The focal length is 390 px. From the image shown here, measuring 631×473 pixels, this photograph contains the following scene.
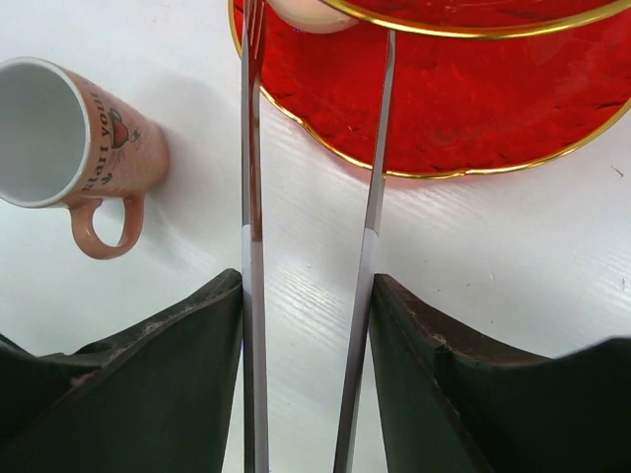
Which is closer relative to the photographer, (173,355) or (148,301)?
(173,355)

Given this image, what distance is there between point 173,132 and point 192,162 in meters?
0.024

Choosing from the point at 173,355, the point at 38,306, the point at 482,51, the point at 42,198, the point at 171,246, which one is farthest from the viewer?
the point at 38,306

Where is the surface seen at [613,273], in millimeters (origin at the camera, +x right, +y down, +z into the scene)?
(169, 22, 215)

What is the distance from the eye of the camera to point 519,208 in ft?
0.730

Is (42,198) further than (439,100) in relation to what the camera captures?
No

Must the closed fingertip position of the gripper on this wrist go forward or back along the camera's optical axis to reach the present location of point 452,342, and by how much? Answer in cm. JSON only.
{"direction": "back", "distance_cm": 7.0}

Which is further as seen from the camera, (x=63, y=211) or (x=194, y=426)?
(x=63, y=211)

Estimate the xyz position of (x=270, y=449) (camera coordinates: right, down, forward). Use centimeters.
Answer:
(-2.9, 14.6, 26.0)

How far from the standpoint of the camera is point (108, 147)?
0.604 feet

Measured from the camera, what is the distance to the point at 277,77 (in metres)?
0.216

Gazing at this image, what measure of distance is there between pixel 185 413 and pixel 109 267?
0.750 feet

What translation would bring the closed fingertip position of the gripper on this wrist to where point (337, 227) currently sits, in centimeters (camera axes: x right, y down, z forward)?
(1.8, -2.3, 9.3)

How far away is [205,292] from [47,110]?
0.159 m

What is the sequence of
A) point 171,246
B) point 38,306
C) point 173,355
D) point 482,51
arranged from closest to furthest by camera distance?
point 173,355 < point 482,51 < point 171,246 < point 38,306

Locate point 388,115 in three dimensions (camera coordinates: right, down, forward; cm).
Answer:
(4.3, -6.7, 22.0)

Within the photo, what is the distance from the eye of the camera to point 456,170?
0.204 m

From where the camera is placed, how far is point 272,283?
0.252 m

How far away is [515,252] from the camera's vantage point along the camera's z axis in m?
0.224

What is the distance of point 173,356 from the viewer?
7.4 centimetres

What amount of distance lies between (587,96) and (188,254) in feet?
0.810

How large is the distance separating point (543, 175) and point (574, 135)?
37 mm

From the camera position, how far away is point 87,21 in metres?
0.265

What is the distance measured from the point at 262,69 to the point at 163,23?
0.095 meters

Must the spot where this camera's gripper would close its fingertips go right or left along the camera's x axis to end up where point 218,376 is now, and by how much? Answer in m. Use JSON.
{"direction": "left", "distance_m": 0.023}

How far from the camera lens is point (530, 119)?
20.4 cm

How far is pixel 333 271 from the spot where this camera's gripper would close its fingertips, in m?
0.096
